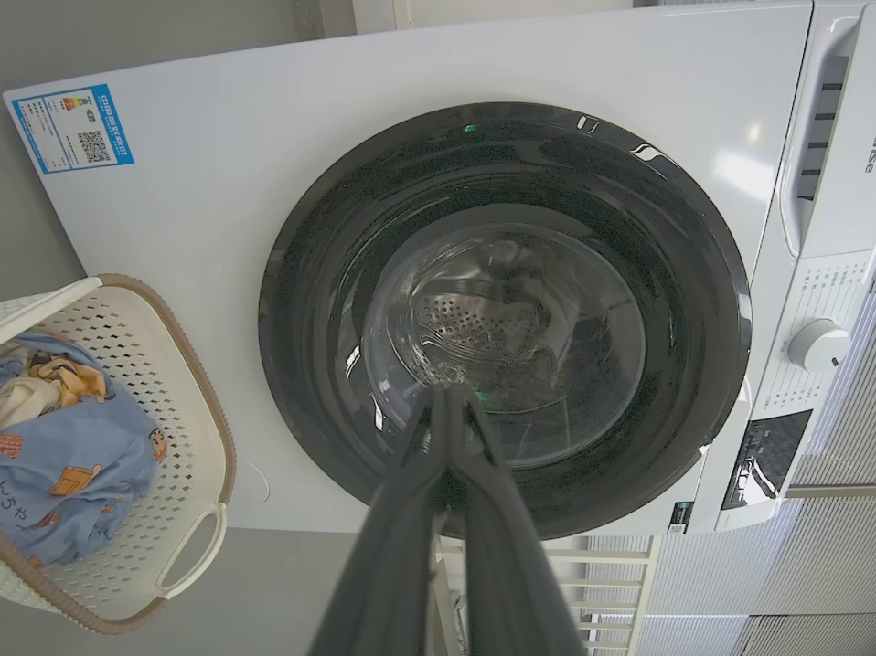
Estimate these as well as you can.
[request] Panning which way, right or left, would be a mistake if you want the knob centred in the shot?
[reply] Left.
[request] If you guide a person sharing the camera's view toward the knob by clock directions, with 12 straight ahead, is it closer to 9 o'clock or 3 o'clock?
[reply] 3 o'clock.
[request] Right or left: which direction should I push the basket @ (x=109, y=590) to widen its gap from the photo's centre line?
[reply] Left.
